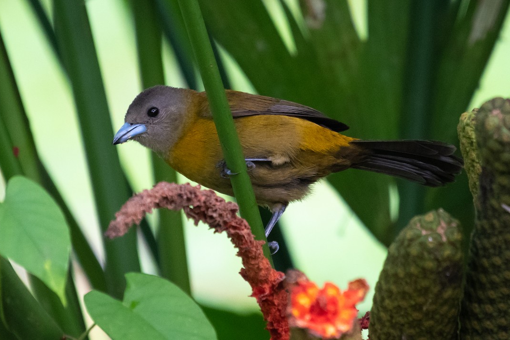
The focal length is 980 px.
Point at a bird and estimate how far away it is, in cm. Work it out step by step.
Position in the image: (271, 145)
Edges: (123, 125), (459, 171)
Apparent size = √((459 - 123)² + (171 - 125)²) = 339 px
True size ≈ 16.0 cm
Distance from the camera = focal length × true size / apparent size = 980 × 16.0 / 339 = 46.3 cm
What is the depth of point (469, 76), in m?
0.456
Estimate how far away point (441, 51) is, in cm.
46.5
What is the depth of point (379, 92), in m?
0.462
